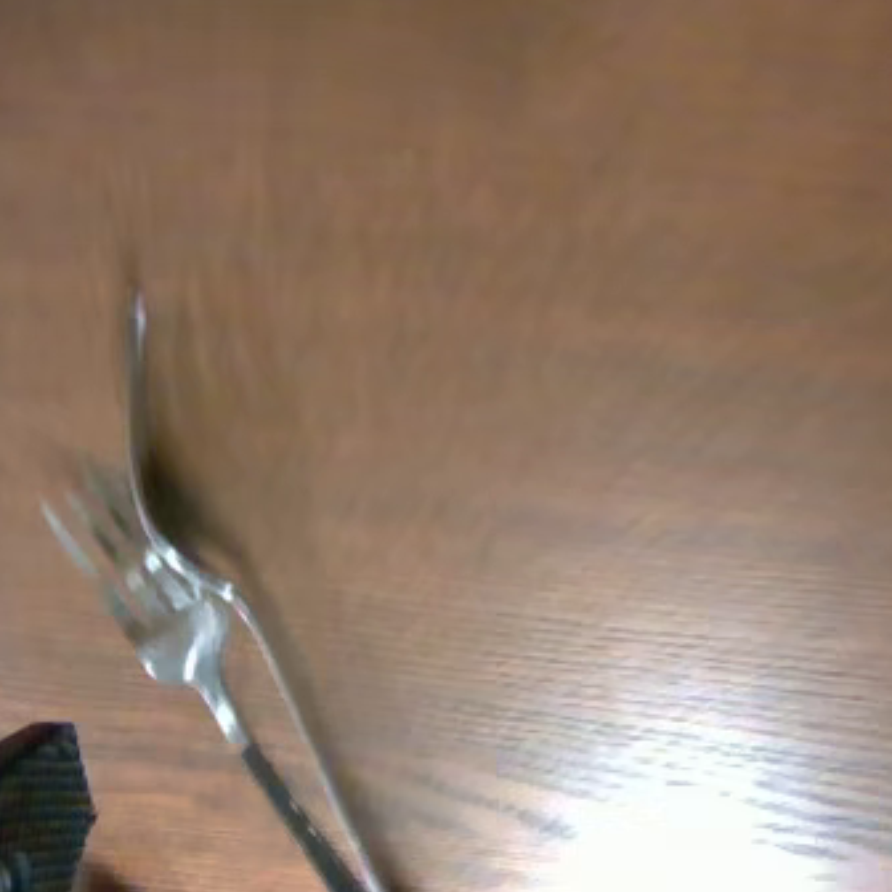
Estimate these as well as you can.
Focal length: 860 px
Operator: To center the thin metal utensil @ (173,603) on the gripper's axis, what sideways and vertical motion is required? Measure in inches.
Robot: left 3 in, then down 2 in
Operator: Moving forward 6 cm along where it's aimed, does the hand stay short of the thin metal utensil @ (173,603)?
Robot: yes
